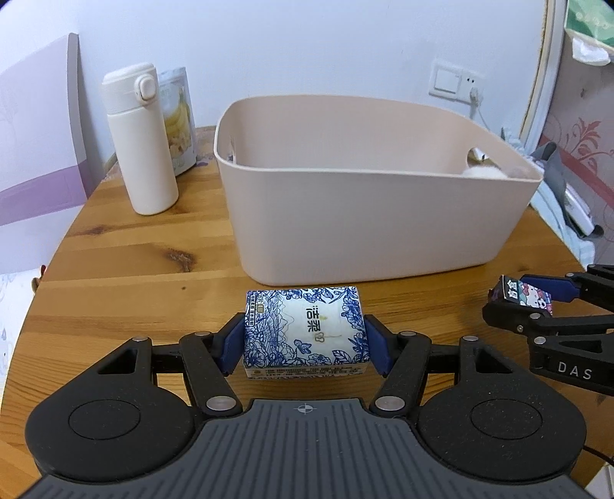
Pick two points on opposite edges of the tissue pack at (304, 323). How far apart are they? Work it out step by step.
Real span: about 4.4 cm
Endpoints: (303, 288), (307, 377)
Span in pixels = sqrt((307 - 303)^2 + (377 - 288)^2) = 89 px
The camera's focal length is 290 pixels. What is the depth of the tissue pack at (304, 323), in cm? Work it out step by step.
Distance = focal length * real span / span in pixels = 290 * 4.4 / 89 = 14.3 cm
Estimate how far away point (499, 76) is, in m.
0.534
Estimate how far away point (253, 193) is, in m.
0.166
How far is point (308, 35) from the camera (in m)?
0.451
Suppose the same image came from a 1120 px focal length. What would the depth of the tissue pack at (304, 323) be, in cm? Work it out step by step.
Distance = focal length * real span / span in pixels = 1120 * 4.4 / 89 = 55.4 cm
